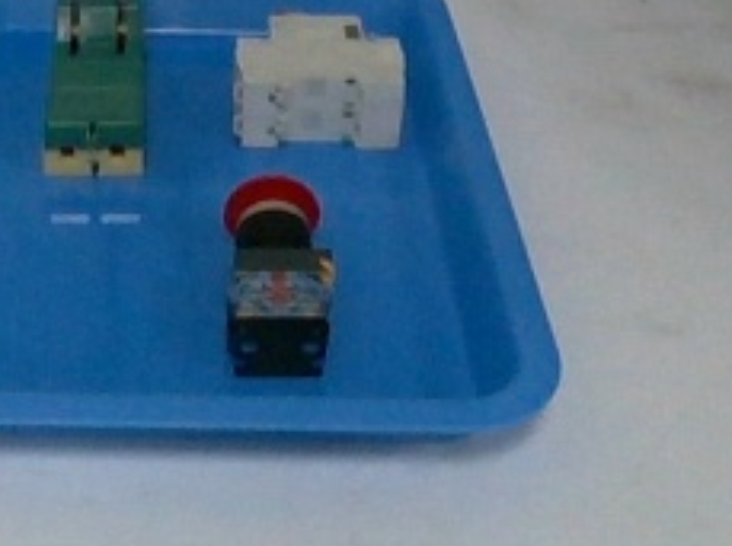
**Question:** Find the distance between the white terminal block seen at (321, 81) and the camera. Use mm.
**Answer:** 574 mm

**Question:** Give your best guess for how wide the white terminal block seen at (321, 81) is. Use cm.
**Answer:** 7.5 cm

